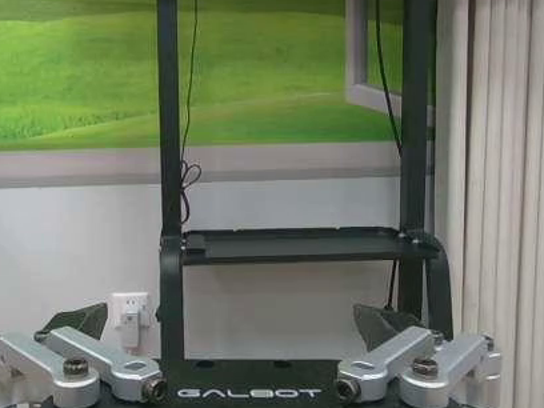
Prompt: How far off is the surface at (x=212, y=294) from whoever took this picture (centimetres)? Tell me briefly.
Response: Estimated at 124.4 cm.

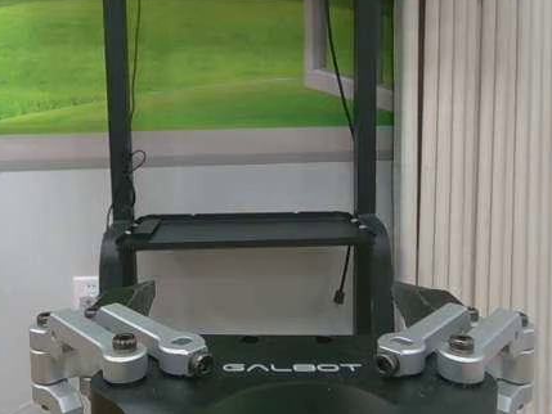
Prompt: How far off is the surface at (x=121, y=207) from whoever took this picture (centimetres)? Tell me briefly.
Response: Estimated at 103.6 cm.

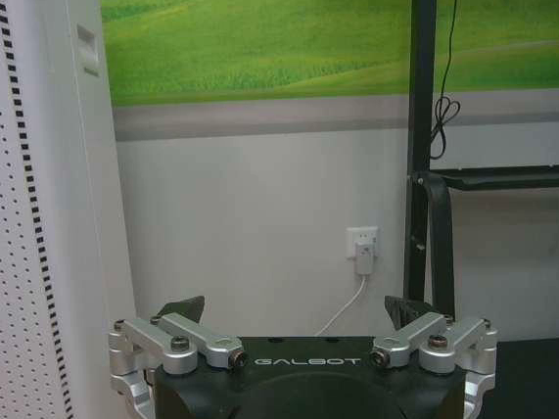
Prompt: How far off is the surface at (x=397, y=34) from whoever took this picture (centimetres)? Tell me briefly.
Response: Estimated at 94.6 cm.

